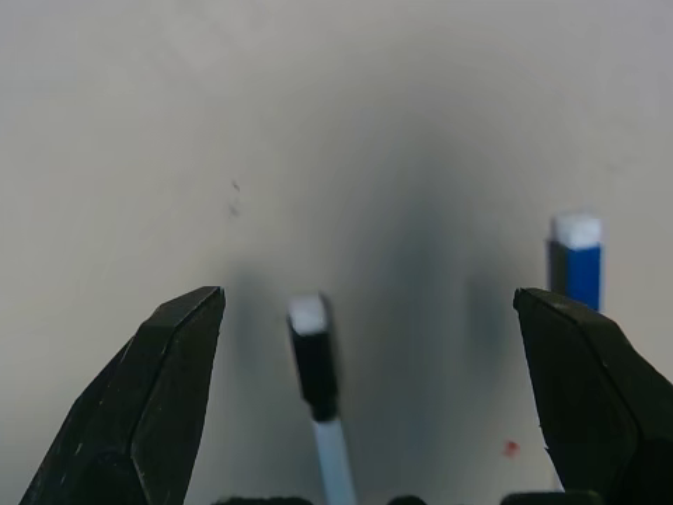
At what distance from the camera does point (220,265) appear?
16.0cm.
What's the distance from my viewpoint to point (80,270)?
15.4cm.
Can you see whether point (112,215) or point (464,450) is farther from the camera?
Point (464,450).
